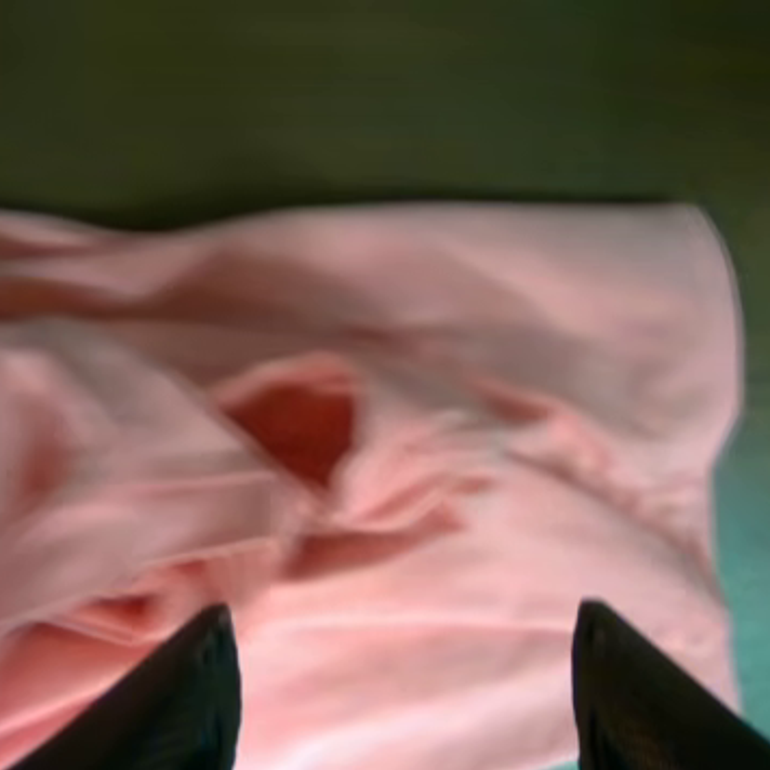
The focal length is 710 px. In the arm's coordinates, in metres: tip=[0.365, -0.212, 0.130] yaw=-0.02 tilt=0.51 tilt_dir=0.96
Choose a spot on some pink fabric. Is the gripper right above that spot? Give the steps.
Pink fabric: at (353, 420)
Spot straight below the gripper: (304, 510)
Gap right in the picture: about 0.014 m
Gap up in the picture: about 0.022 m
Picture right, in the arm's axes = (cos(yaw), sin(yaw)) = (cos(-0.02), sin(-0.02)) = (1.000, -0.020)
Picture up, in the arm's axes = (-sin(yaw), cos(yaw)) = (0.020, 1.000)
Move = gap right * picture right + gap up * picture up = 0.014 * (1.000, -0.020) + 0.022 * (0.020, 1.000) = (0.014, 0.022) m
New position = tip + move = (0.365, -0.212) + (0.014, 0.022) = (0.379, -0.190) m
Length of the move = sqrt(0.014^2 + 0.022^2) = 0.026 m
Lined up (within 0.02 m)? 0.026 >= 0.02, so no
